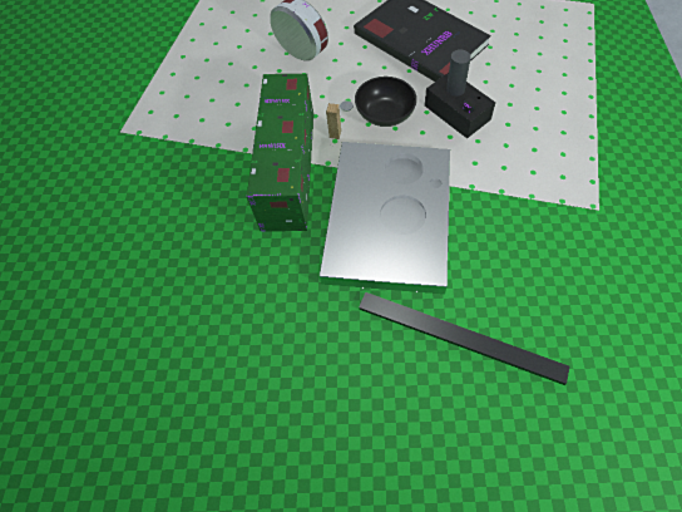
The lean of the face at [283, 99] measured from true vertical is 90 degrees.
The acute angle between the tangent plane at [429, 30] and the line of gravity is 90 degrees.
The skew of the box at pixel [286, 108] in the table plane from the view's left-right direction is 89 degrees.
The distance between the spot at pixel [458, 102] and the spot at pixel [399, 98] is 3.4 in.
